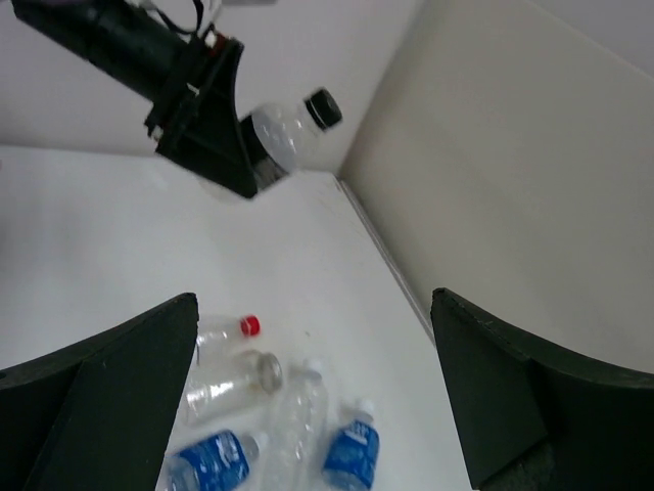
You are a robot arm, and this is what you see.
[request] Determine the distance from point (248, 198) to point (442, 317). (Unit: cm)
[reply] Approximately 24.4 cm.
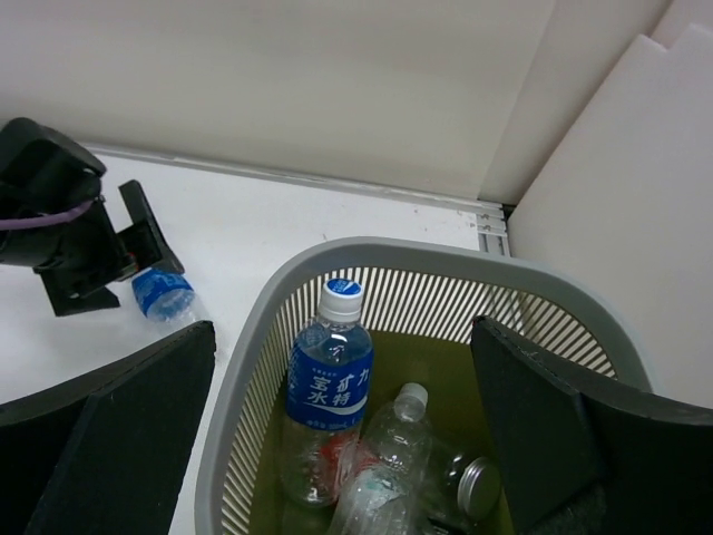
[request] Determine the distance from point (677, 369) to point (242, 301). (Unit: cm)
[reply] Approximately 51.9 cm.
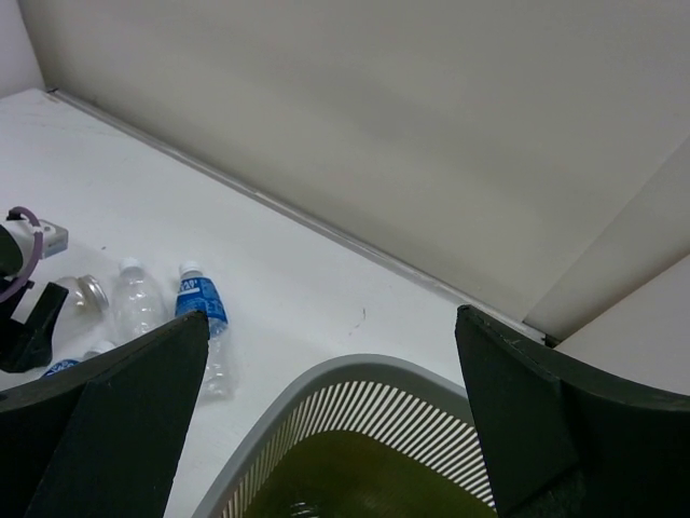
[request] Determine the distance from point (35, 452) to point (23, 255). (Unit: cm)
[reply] Approximately 41.9 cm.
